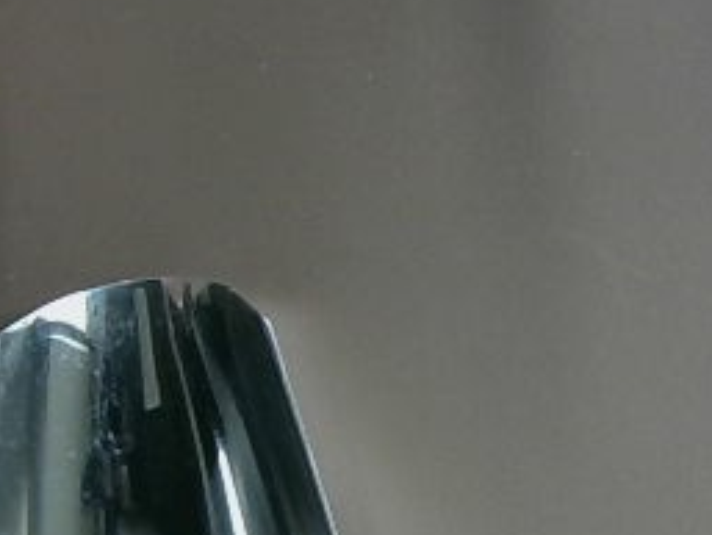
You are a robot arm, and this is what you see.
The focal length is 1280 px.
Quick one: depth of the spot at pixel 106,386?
305 mm from the camera.
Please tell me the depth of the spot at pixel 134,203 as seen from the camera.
324 mm, roughly.
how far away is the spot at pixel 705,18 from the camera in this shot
Close to 309 mm.
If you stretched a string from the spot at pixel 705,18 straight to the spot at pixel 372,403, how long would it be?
Straight line: 125 mm.
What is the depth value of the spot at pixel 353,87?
Around 318 mm.
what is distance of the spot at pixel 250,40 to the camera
Roughly 321 mm.
